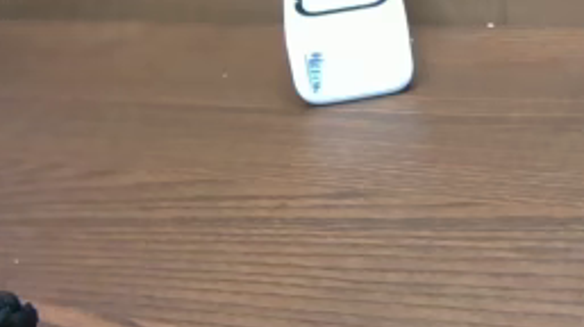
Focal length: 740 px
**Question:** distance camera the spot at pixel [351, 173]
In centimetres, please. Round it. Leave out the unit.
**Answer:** 47

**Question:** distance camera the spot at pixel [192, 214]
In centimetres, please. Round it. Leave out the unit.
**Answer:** 47

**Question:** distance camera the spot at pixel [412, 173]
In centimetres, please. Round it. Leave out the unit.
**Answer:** 45

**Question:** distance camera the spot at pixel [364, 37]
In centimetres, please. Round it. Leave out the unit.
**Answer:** 53

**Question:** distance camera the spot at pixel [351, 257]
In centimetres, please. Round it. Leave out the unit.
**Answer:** 40

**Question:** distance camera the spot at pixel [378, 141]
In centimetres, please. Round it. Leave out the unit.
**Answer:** 49

